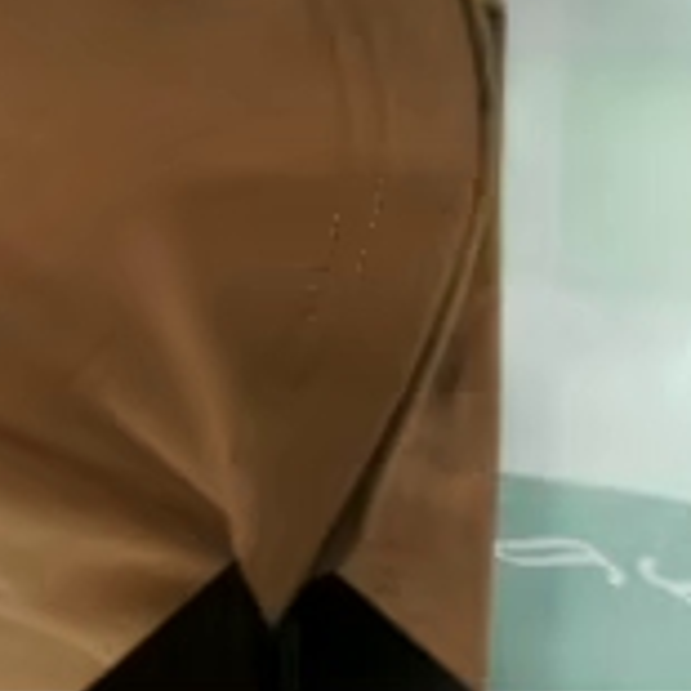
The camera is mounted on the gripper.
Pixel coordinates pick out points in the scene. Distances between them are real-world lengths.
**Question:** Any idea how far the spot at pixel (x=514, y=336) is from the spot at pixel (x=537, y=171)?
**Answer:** The 3D distance between the spot at pixel (x=514, y=336) and the spot at pixel (x=537, y=171) comes to 3.4 cm.

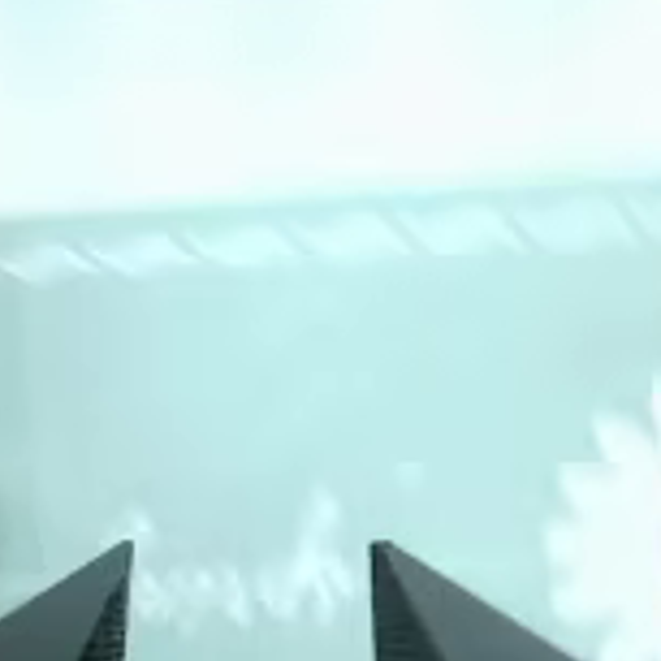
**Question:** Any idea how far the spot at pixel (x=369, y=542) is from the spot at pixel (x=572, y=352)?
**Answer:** The 3D distance between the spot at pixel (x=369, y=542) and the spot at pixel (x=572, y=352) comes to 9.5 cm.

